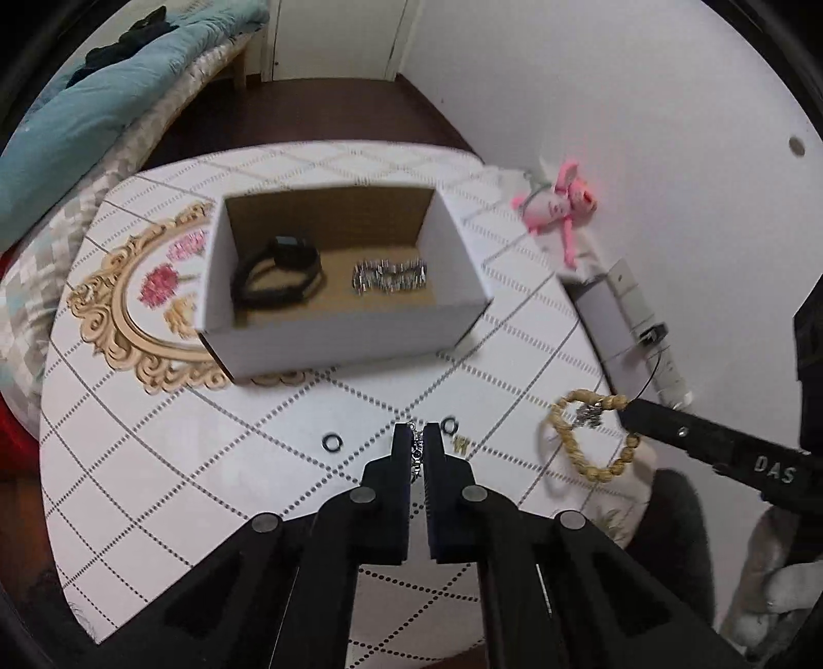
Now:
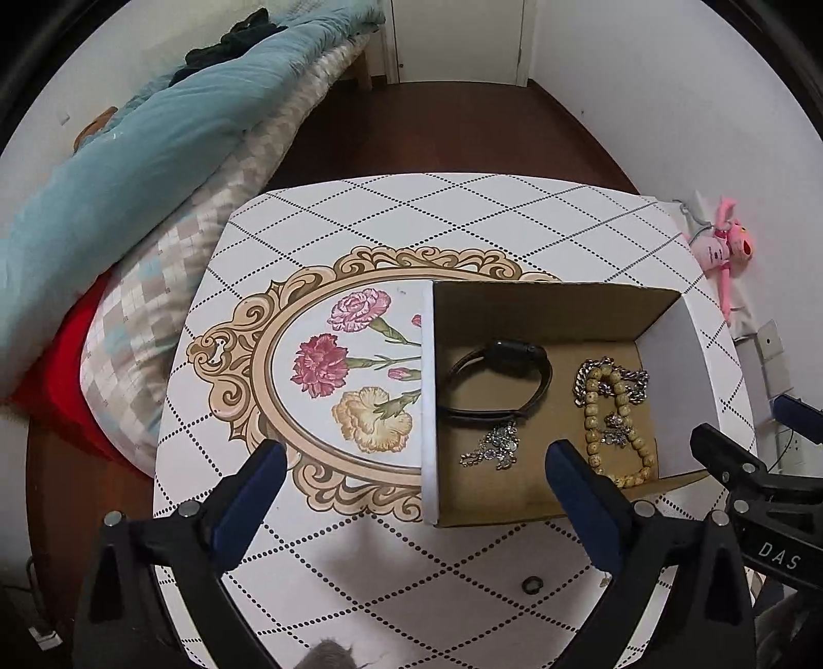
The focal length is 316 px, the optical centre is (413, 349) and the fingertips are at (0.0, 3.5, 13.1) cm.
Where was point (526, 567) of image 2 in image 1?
[323, 426]
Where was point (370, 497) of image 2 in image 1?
[188, 374]
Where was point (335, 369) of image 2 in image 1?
[168, 286]
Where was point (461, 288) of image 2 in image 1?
[243, 200]
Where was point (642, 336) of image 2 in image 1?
[418, 237]
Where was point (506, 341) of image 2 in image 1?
[282, 237]
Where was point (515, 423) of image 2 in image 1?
[299, 305]
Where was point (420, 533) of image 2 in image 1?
[225, 398]
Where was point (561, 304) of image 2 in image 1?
[325, 207]
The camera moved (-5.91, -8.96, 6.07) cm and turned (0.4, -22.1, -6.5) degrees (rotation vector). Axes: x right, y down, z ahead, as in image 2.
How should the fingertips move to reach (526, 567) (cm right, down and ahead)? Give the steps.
Match in image 1: (323, 426)
Lens distortion: too large to triangulate
Depth by eye ≈ 16.0 cm
Right of the camera ≈ 7.4 cm
Down from the camera ≈ 14.2 cm
Offset = (right, down, depth) - fingertips = (7.4, 14.2, 16.0) - (0.0, 3.5, 13.1) = (7.4, 10.7, 2.9) cm
Is that point where the fingertips would close? no
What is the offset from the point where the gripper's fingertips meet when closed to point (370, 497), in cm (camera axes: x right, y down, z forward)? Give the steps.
Match in image 1: (188, 374)
Lens distortion: too large to triangulate
Depth by eye ≈ 18.7 cm
Right of the camera ≈ -2.8 cm
Down from the camera ≈ 9.6 cm
Offset = (right, down, depth) - fingertips = (-2.8, 9.6, 18.7) - (0.0, 3.5, 13.1) = (-2.8, 6.1, 5.6) cm
Is that point where the fingertips would close? no
